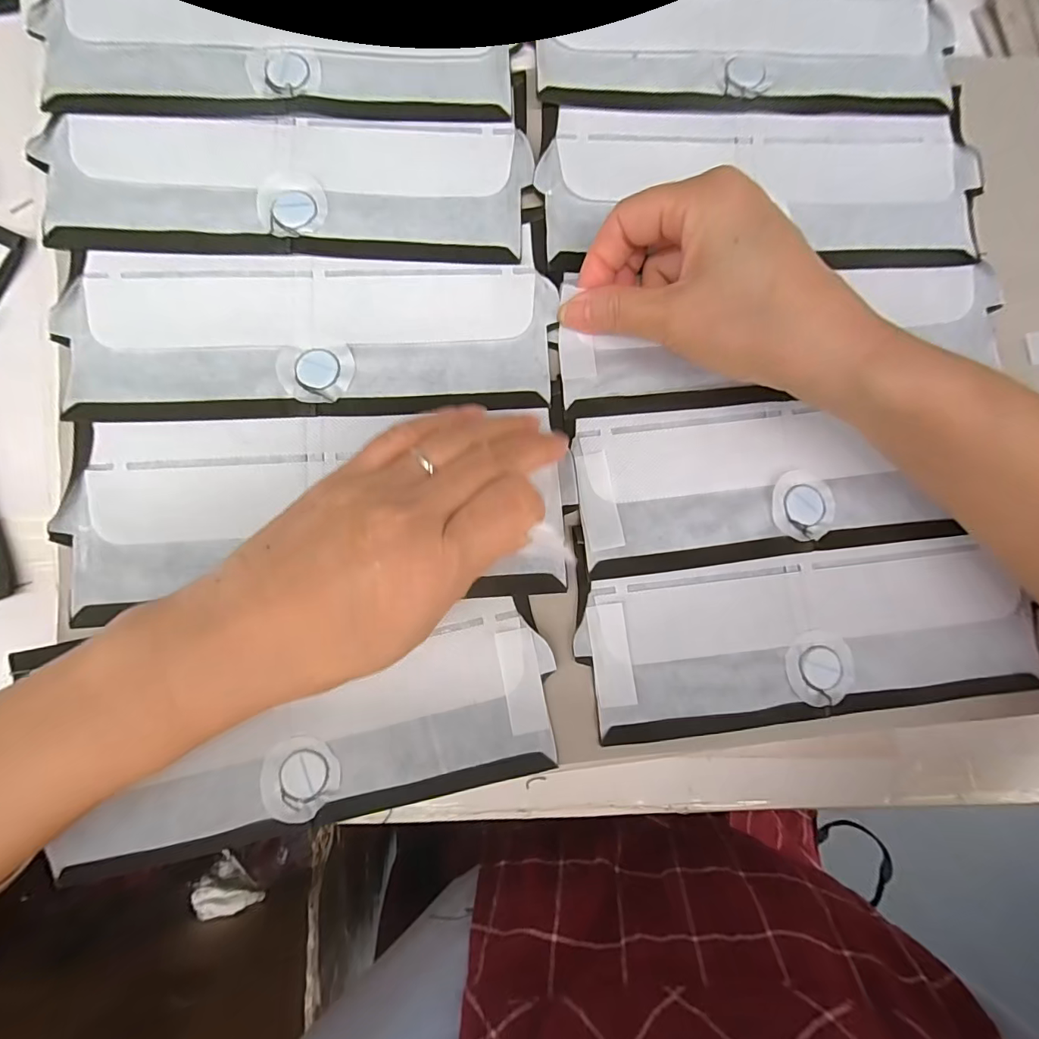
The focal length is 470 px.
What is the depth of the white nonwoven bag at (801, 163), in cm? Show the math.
Endpoints: (533, 186), (981, 177)
Actual size ≈ 24.3 cm
Apparent size = √((981 − 533)² + (186 − 177)²) = 448 px
Distance = focal length × actual size ÷ apparent size = 470 × 24.3 ÷ 448 = 25.5 cm
